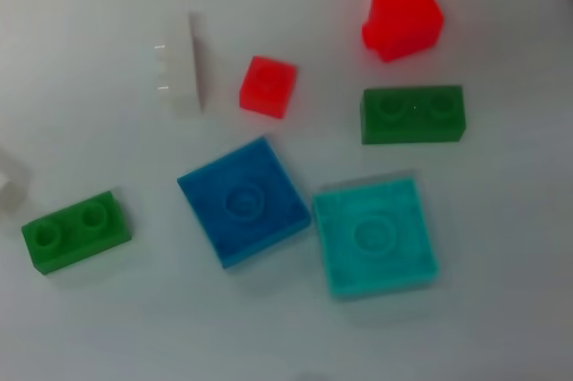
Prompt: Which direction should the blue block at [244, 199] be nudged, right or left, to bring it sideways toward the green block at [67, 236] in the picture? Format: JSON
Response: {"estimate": "left"}

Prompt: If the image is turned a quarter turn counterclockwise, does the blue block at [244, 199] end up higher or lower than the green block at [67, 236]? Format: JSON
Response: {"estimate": "higher"}

